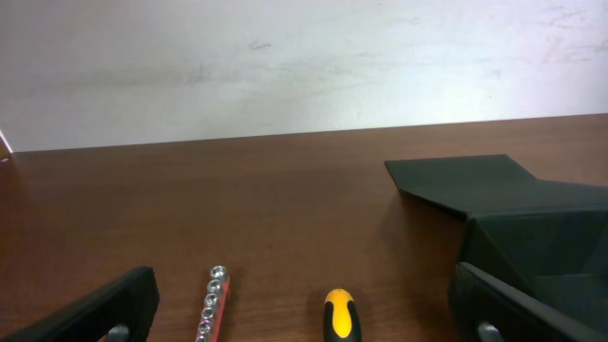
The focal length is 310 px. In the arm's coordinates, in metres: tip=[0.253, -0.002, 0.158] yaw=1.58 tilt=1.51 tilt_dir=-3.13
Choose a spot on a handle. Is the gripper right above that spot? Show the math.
Handle: at (340, 317)
Spot straight below the gripper: below the image
Gap right in the image ≈ 0.022 m
Gap up in the image ≈ 0.083 m
Image right, in the arm's axes = (cos(yaw), sin(yaw)) = (cos(1.58), sin(1.58)) = (-0.009, 1.000)
Image up, in the arm's axes = (-sin(yaw), cos(yaw)) = (-1.000, -0.009)
Move = gap right × image right + gap up × image up = 0.022 × (-0.009, 1.000) + 0.083 × (-1.000, -0.009) = (-0.083, 0.021) m
Target = tip + move = (0.253, -0.002) + (-0.083, 0.021) = (0.170, 0.019) m
Length of the move = √((-0.083)² + 0.021²) = 0.086 m
Lined up (within 0.02 m)? 0.086 ≥ 0.02, so no
